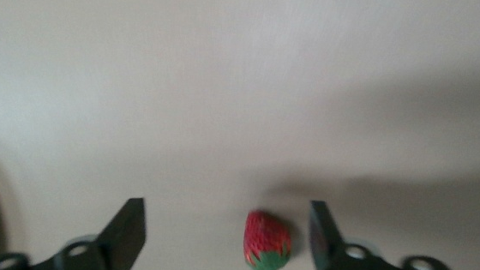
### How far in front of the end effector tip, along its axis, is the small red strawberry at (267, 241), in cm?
4 centimetres.

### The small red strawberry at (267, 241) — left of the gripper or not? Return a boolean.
False

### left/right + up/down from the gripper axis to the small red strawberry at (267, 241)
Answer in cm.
2 centimetres to the right and 4 centimetres down.

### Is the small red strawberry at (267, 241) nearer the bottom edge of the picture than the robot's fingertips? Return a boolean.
True.

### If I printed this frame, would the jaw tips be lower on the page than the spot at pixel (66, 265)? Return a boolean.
False.

